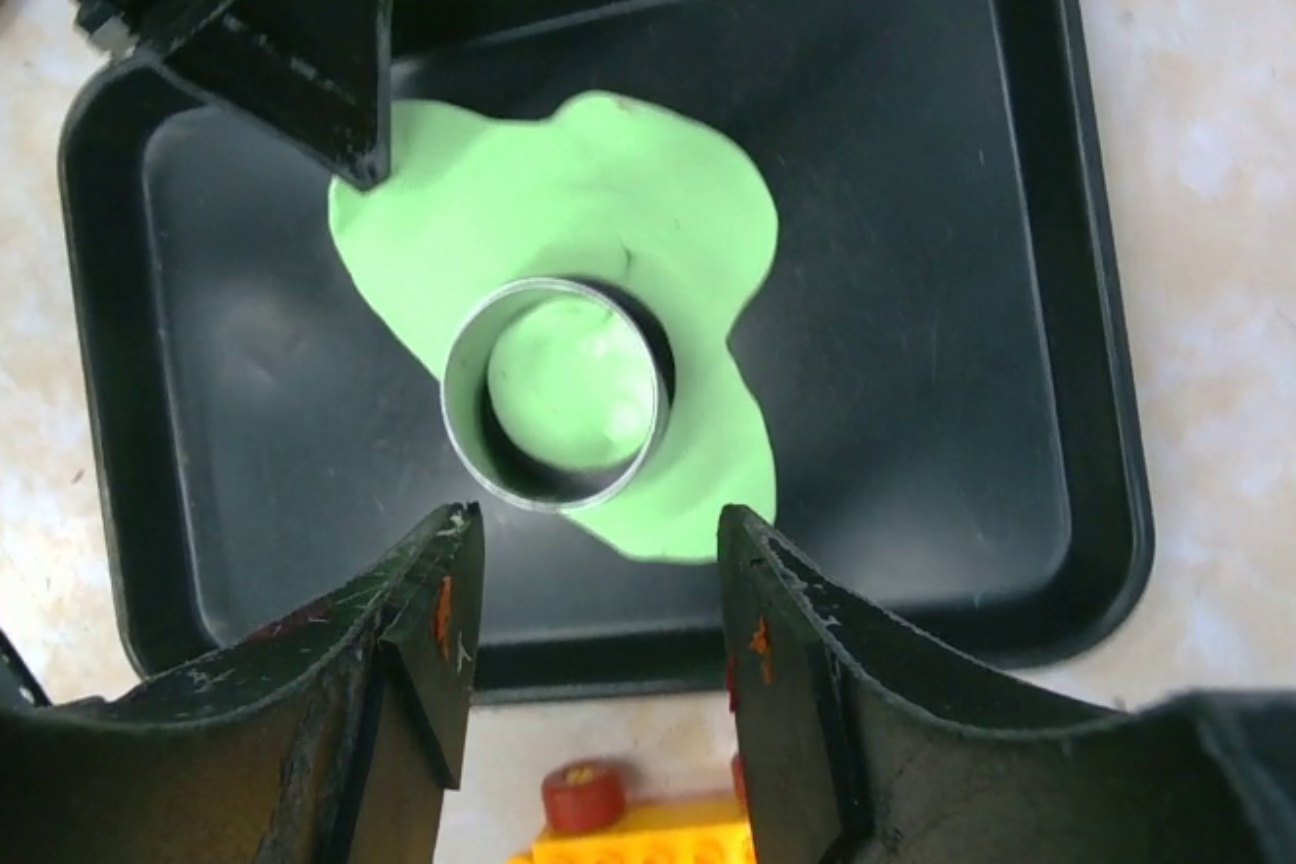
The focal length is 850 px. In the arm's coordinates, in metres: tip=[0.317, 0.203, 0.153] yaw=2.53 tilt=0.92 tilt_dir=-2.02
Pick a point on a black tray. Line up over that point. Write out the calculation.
Black tray: pixel (874, 51)
Where the gripper would land: (686, 482)
Gap right in the picture ≈ 0.060 m
Gap up in the picture ≈ 0.139 m
Picture right, in the arm's axes = (cos(yaw), sin(yaw)) = (cos(2.53), sin(2.53)) = (-0.819, 0.574)
Picture up, in the arm's axes = (-sin(yaw), cos(yaw)) = (-0.574, -0.819)
Move = gap right × picture right + gap up × picture up = 0.060 × (-0.819, 0.574) + 0.139 × (-0.574, -0.819) = (-0.129, -0.079) m
Goal = tip + move = (0.317, 0.203) + (-0.129, -0.079) = (0.188, 0.124) m
Length of the move = √((-0.129)² + (-0.079)²) = 0.151 m
Already lined up (within 0.02 m)? 0.151 ≥ 0.02, so no
